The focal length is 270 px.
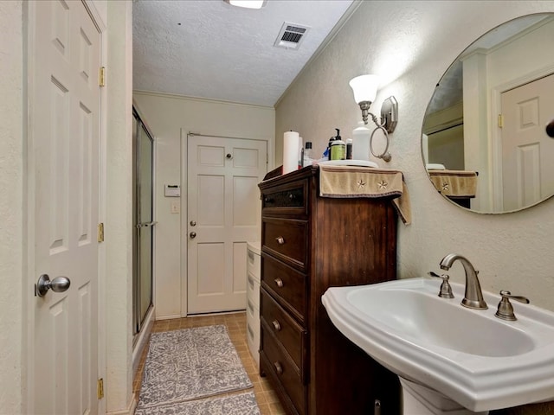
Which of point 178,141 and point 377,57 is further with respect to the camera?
point 178,141

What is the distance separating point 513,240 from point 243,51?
83.6 inches

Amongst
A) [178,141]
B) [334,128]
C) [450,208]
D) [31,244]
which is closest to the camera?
[31,244]

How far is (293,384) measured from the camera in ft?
4.36

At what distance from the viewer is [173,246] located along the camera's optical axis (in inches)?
119

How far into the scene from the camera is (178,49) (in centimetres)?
215

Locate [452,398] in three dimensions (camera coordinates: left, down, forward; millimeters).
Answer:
(-341, 371, 530)

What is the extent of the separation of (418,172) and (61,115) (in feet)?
4.83

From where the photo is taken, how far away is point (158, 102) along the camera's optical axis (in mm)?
2965

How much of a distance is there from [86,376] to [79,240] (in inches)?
24.8

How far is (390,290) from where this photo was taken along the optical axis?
107 cm

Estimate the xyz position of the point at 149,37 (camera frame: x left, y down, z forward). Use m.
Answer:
(0.94, -1.26, 2.01)

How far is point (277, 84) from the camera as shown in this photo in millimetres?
2740

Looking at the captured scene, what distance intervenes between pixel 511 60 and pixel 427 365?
998mm

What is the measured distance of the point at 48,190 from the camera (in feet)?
2.97

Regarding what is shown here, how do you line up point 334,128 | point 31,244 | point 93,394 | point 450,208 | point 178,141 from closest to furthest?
1. point 31,244
2. point 450,208
3. point 93,394
4. point 334,128
5. point 178,141

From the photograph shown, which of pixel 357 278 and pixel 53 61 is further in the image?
pixel 357 278

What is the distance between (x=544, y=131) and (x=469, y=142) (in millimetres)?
224

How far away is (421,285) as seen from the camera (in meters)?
1.12

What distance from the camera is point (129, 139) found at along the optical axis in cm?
156

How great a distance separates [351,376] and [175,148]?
8.92ft

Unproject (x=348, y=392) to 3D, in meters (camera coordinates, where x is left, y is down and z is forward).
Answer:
(-0.31, 0.80, 1.18)

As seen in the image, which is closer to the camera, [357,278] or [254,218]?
[357,278]
